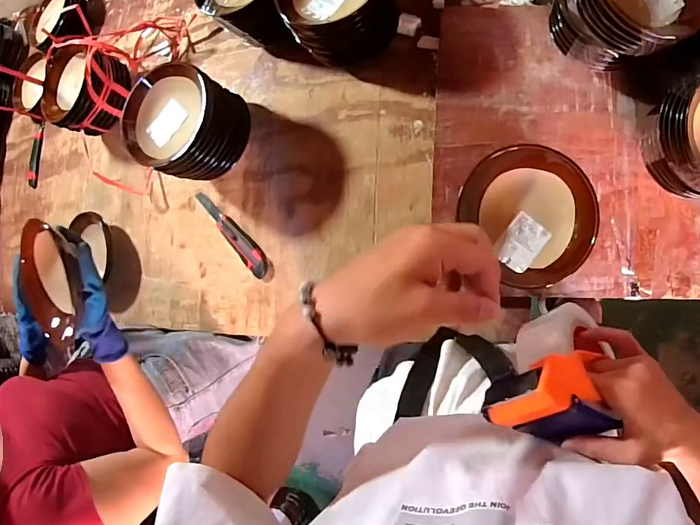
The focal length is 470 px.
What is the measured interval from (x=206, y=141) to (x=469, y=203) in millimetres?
422

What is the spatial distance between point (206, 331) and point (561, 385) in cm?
72.1

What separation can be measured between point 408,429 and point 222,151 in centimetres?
55.4

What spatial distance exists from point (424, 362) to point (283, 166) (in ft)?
1.511

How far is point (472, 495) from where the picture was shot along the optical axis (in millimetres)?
293

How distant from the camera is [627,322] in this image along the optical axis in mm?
1402

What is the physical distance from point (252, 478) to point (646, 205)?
0.695m

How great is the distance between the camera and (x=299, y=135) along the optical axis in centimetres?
83.1

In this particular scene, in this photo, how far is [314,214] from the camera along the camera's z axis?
82.1 cm

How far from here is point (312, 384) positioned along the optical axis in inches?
13.45

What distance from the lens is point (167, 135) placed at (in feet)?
2.289

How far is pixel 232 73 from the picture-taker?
884 mm

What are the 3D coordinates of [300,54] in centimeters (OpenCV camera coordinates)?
(-11.5, -39.1, 82.9)

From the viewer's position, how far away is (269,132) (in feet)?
2.795

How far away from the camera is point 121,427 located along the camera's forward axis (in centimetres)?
62.7

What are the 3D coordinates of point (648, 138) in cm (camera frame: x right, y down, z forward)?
(43.1, -19.4, 57.0)

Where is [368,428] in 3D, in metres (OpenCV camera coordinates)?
(0.016, 0.198, 0.537)

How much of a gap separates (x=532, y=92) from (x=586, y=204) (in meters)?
0.292
